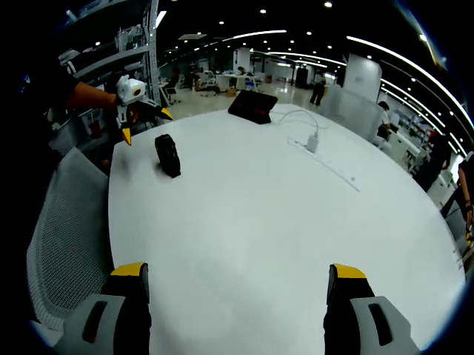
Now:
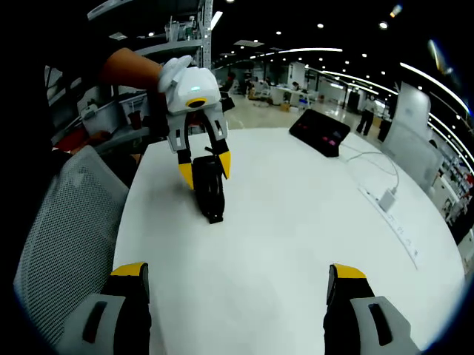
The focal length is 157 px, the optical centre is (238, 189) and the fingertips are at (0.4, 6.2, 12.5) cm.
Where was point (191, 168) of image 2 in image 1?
[155, 146]
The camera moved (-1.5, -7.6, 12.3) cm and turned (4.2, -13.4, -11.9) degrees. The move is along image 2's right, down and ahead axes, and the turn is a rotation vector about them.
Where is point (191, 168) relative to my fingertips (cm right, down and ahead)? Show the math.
Match in image 1: (155, 146)
Lens distortion: too large to triangulate
Depth by eye ~ 24.5 cm
Right of the camera ~ -7.6 cm
Down from the camera ~ -3.4 cm
Offset = (right, down, depth) - fingertips = (-7.6, -3.4, 24.5) - (0.4, 6.2, 12.5) = (-8.0, -9.6, 12.0) cm
Between the fingers? no
